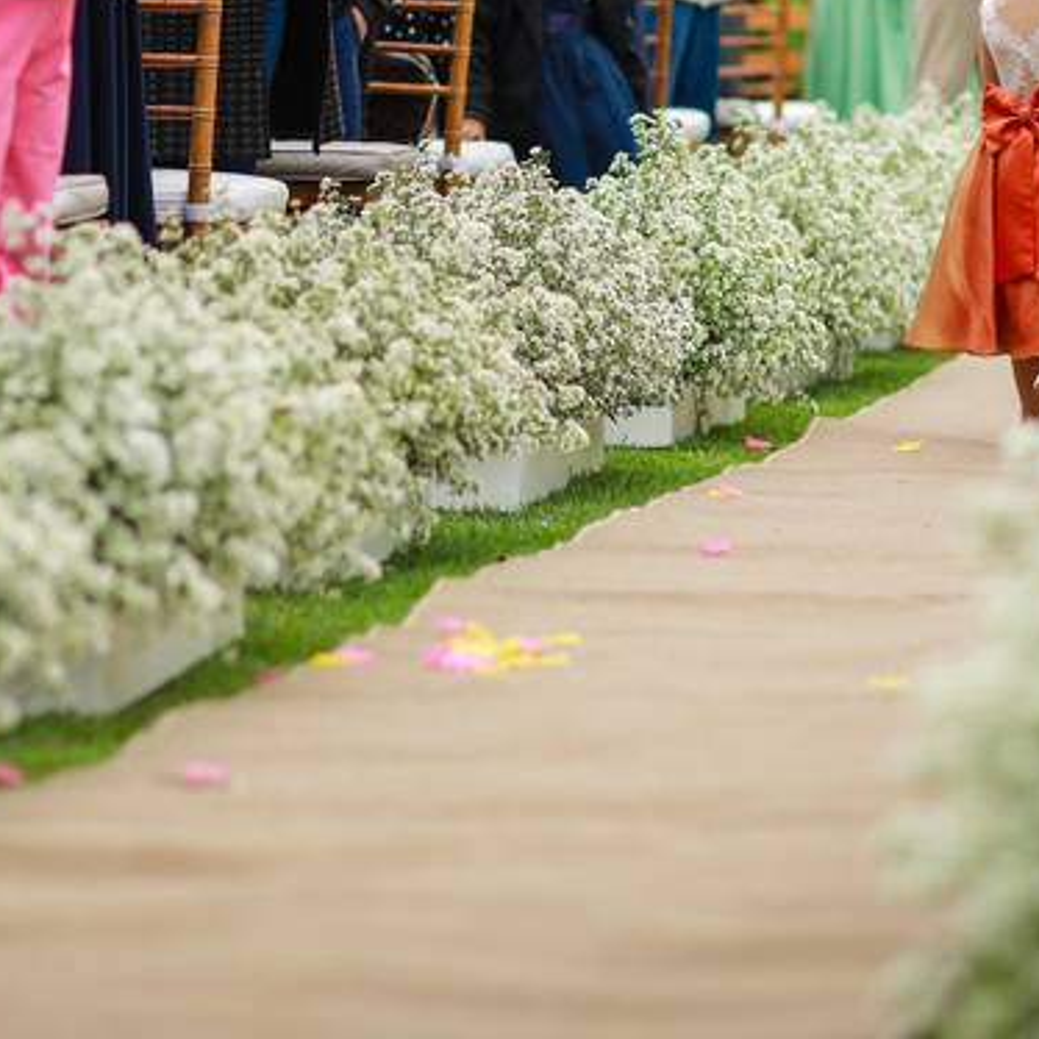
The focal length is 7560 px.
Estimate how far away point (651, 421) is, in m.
17.801
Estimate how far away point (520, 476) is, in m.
15.158
